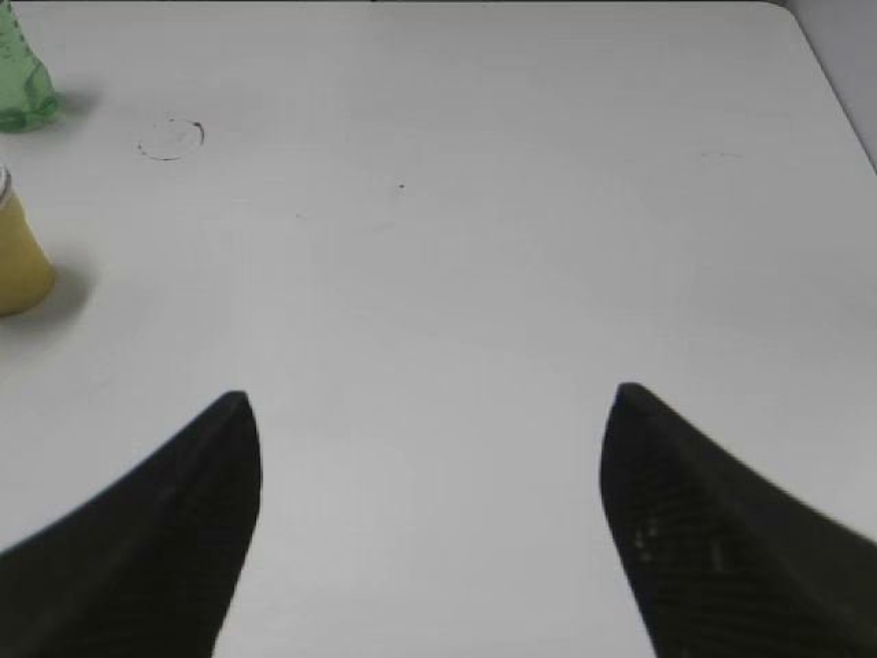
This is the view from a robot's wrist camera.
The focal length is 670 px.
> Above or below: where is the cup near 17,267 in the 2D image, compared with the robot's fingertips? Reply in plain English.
In the 2D image, the cup near 17,267 is above the robot's fingertips.
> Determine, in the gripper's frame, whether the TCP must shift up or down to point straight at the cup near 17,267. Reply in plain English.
In the tool frame, pointing straight at the cup near 17,267 requires the gripper to move down.
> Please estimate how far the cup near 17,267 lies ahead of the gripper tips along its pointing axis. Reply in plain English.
The axial distance from the jaws to the cup near 17,267 is 286 mm.
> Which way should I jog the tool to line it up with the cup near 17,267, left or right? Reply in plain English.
In the photo, the cup near 17,267 is found to the left of the gripper.
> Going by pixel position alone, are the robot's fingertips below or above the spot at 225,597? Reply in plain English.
In the 2D image, the robot's fingertips are above the spot at 225,597.
